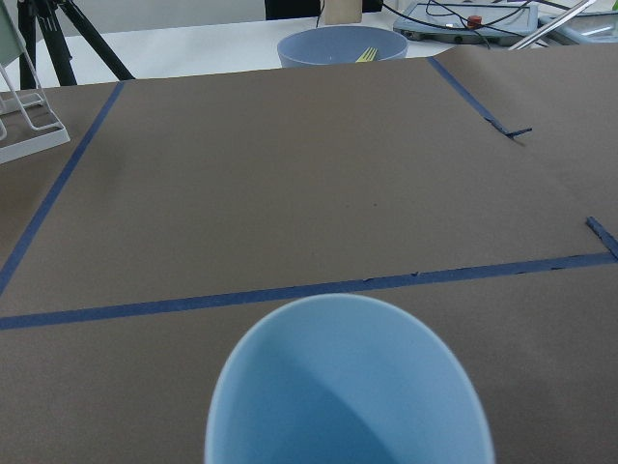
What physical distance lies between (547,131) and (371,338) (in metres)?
0.350

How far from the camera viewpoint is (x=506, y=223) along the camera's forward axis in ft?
1.039

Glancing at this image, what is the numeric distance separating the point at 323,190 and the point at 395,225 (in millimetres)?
69

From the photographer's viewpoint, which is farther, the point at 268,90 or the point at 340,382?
the point at 268,90

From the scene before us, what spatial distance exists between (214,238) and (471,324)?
0.585 feet

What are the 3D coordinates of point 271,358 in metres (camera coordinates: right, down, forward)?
(-0.013, 0.044, 0.160)

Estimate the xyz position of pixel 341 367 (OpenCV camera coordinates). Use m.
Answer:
(0.012, 0.050, 0.169)

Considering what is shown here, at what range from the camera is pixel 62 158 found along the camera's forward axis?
42.1cm

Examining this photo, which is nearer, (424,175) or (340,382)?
(340,382)

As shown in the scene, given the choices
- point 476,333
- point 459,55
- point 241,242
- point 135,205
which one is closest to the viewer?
point 476,333

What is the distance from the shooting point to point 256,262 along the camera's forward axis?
298 mm

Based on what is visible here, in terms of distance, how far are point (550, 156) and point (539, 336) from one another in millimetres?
205

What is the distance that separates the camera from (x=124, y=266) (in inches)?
11.86

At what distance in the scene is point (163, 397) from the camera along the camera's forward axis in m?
0.225

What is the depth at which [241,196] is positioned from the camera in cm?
35.8

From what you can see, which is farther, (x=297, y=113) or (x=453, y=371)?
(x=297, y=113)

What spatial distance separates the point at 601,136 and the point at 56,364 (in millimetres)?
463

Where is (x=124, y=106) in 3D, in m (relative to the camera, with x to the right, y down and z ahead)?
(-0.208, -0.144, 0.504)

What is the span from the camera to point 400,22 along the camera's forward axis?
38.75 inches

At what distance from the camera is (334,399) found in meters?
0.175

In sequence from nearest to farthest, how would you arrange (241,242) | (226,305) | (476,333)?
(476,333)
(226,305)
(241,242)

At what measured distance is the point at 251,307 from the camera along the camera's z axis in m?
0.267

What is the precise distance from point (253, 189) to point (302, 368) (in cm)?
21.9
